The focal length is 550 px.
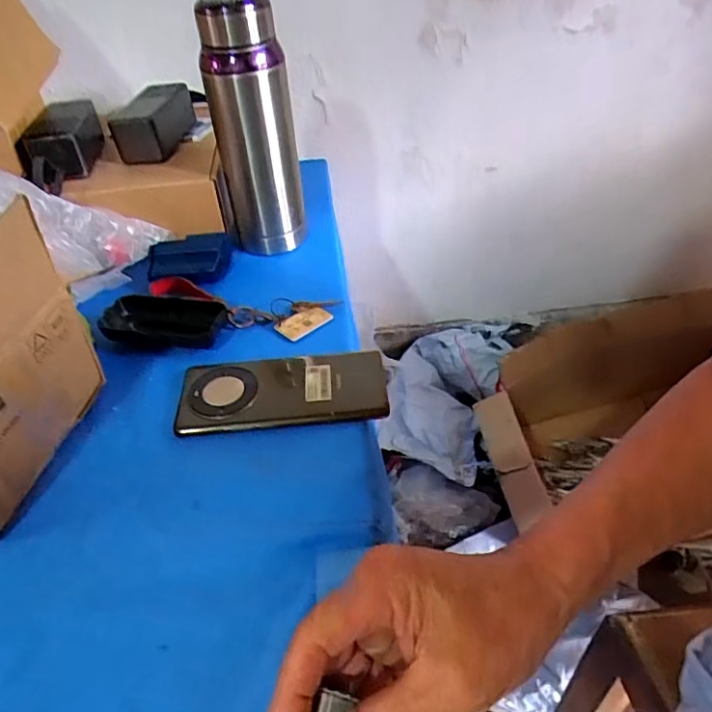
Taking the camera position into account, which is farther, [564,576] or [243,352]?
[243,352]

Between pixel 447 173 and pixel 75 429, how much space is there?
25.84 inches

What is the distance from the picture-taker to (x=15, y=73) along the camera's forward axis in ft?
1.742

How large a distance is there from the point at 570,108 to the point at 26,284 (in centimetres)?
78.3

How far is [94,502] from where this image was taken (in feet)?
1.226

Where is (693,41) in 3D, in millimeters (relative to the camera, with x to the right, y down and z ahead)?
(476, -445, 772)

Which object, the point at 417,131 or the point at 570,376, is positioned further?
the point at 570,376

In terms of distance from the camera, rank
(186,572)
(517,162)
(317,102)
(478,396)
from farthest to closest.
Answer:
1. (478,396)
2. (517,162)
3. (317,102)
4. (186,572)

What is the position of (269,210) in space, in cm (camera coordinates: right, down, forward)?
(-9.2, -15.5, 58.3)

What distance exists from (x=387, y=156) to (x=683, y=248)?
59.9 centimetres

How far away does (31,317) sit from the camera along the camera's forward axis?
0.367 meters

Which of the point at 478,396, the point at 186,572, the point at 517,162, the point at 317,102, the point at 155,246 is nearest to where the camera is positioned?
the point at 186,572

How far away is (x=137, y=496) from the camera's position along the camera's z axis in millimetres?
374

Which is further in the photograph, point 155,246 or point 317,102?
point 317,102

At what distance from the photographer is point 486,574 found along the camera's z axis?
250mm

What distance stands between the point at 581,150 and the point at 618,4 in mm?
221

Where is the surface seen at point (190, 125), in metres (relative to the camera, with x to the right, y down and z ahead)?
(-0.205, -0.285, 0.678)

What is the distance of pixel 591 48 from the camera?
743 millimetres

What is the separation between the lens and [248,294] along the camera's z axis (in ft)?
1.898

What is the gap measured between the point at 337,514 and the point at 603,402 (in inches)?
31.66

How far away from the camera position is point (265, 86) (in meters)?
0.508

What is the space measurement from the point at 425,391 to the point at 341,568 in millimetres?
683

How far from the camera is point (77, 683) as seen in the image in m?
0.290
